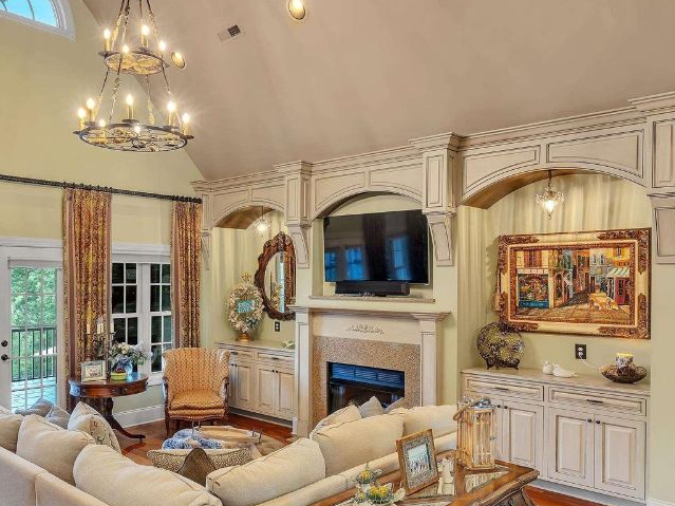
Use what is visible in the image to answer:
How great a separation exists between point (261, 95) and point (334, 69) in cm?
90

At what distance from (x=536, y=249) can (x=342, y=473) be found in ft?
11.4

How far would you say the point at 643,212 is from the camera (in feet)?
16.8

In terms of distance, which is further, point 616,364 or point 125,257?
point 125,257

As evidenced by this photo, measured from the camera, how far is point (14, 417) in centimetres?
296

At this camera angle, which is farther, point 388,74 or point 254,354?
point 254,354

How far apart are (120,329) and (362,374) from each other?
2742mm

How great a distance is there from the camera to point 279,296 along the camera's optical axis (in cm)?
718

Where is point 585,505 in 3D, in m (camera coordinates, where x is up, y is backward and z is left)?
(-1.90, -4.70, -1.81)

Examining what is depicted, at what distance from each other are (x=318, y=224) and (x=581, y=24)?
10.2 ft

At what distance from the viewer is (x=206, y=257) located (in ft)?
23.7

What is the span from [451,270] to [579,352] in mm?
1217

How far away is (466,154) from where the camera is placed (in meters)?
5.43

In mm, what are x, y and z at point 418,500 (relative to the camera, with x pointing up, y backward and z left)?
(-1011, -2462, -318)

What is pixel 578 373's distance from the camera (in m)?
5.27

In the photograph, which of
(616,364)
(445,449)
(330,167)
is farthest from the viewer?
(330,167)

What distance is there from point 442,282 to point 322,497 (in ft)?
10.8

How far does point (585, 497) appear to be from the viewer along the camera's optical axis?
15.7 ft

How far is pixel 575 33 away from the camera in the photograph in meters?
4.30

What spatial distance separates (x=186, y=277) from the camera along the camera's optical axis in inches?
276

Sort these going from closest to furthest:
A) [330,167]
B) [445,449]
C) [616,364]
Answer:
[445,449] → [616,364] → [330,167]

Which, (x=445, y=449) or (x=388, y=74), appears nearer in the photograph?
(x=445, y=449)

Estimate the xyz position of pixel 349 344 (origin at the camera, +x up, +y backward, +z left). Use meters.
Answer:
(-0.93, -6.03, -0.09)
